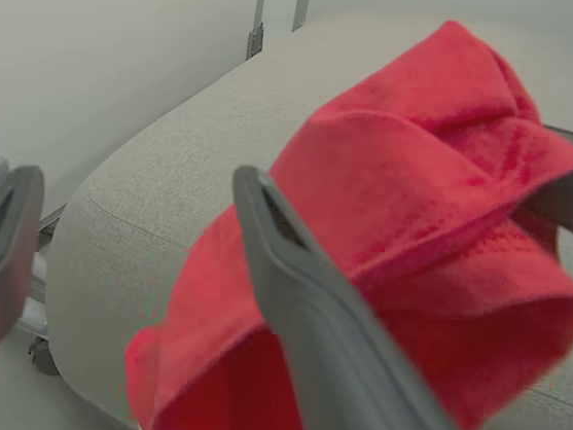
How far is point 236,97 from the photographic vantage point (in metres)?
0.61

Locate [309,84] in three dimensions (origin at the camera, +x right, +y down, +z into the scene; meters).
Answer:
(0.029, -0.166, 0.659)

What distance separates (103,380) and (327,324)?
1.537 feet

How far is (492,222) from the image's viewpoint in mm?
122

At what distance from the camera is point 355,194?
132 mm

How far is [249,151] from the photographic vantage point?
19.49 inches

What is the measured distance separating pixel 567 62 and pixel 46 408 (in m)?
0.97

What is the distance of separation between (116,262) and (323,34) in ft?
2.07

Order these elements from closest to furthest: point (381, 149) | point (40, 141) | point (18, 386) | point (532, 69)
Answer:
point (381, 149)
point (18, 386)
point (40, 141)
point (532, 69)

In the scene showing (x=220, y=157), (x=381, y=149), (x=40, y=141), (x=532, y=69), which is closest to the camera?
(x=381, y=149)

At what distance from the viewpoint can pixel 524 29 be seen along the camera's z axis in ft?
3.69

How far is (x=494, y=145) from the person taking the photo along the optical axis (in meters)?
0.14

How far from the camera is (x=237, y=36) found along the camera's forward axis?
1.37 metres

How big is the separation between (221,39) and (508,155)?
4.065ft

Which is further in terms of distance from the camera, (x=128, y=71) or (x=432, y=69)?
(x=128, y=71)

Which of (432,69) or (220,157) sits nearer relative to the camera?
(432,69)

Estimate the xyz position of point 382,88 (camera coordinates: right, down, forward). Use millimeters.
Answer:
(25, -34, 142)

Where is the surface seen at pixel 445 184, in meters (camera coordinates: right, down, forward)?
(0.034, -0.007, 0.123)

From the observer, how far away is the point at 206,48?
1201mm

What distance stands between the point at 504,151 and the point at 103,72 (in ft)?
2.63

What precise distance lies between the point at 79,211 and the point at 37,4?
13.94 inches

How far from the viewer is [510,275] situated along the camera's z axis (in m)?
0.12

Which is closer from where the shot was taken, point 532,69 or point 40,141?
point 40,141
